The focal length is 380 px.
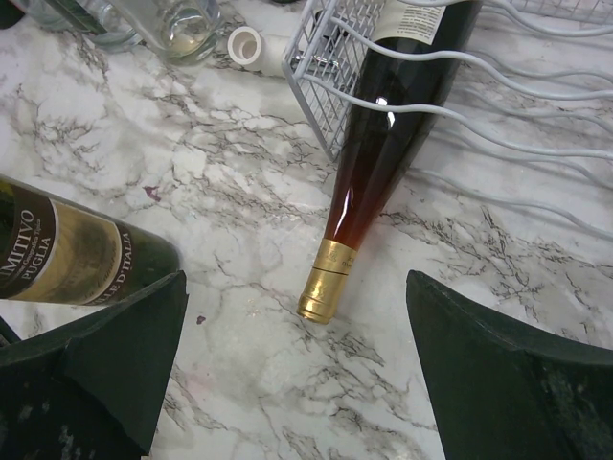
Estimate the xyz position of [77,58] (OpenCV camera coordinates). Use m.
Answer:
(-0.295, -0.221, 0.471)

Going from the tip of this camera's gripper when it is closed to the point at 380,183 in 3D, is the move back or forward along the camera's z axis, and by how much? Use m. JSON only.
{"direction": "forward", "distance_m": 0.133}

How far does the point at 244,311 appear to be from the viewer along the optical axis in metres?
0.34

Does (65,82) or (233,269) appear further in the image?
(65,82)

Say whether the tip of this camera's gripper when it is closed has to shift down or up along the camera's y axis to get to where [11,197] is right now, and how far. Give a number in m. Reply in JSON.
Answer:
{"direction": "up", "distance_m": 0.039}

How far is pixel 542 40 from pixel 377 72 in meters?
0.17

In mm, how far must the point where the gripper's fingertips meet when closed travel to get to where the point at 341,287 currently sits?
146

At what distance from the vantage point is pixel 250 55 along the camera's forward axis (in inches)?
14.02

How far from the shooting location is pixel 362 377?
0.31 meters

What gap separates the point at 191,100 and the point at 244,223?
161mm

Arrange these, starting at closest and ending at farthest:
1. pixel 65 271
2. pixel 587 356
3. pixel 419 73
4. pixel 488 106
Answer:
pixel 587 356 < pixel 65 271 < pixel 419 73 < pixel 488 106

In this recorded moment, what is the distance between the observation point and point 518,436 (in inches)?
2.78

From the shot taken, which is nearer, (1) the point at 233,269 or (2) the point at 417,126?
(2) the point at 417,126

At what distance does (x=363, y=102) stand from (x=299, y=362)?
21.6cm

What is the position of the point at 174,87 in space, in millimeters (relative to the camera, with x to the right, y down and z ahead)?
(-152, -164, 422)

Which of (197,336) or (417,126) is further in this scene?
(197,336)

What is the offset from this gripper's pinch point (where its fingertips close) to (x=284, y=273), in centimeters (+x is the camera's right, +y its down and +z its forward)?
(-1.6, 1.8, 19.3)

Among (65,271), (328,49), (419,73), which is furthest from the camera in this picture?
(328,49)

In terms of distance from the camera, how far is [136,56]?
447 mm

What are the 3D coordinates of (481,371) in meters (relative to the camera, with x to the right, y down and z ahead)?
(0.039, 0.031, 0.085)

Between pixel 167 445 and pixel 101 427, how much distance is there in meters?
0.29

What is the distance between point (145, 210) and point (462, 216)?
31.2 cm

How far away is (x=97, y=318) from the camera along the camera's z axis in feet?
0.32

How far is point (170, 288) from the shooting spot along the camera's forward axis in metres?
0.13

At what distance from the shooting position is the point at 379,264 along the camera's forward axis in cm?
32.4

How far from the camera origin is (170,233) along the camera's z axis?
0.38 metres

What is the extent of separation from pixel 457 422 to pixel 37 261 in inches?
9.19
